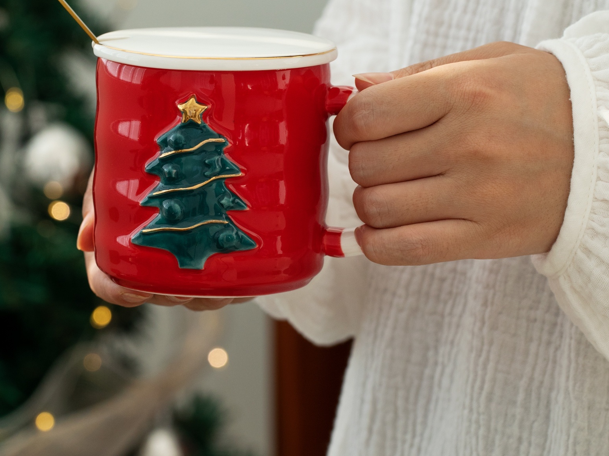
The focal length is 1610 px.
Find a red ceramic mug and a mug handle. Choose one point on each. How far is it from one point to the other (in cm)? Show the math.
Red ceramic mug: pixel (214, 159), depth ≈ 56.7 cm
Mug handle: pixel (329, 235), depth ≈ 61.0 cm
Gap across the image ≈ 5.2 cm
Depth gap = 61.0 - 56.7 = 4.3 cm
Straight-line distance = √(gap across the image² + depth gap²) = √(5.2² + 4.3²) = 6.7 cm
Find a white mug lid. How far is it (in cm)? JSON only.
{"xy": [214, 47], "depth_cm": 58.0}
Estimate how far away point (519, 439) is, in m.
0.647
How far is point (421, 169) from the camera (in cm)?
57.1
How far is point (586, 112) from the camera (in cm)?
56.5
